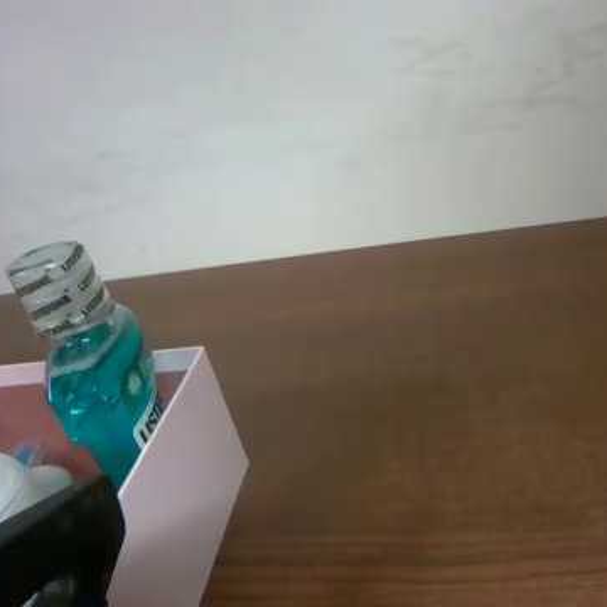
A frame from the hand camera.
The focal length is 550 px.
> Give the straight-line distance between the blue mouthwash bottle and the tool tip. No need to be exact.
Something like 18 cm.
